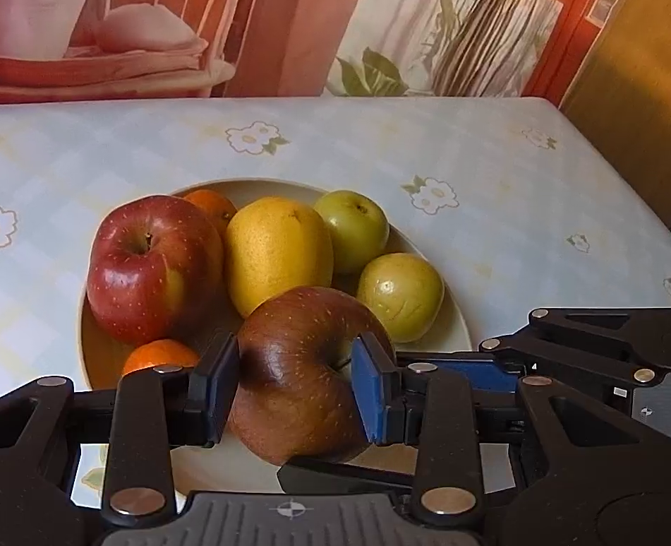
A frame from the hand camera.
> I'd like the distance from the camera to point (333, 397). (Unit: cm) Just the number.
15.5
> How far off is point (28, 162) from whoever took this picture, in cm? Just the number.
29.0
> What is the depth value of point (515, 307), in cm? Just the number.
34.7
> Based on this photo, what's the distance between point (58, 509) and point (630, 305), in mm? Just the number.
434
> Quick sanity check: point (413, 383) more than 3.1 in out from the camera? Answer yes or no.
yes
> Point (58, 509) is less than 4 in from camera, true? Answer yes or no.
yes
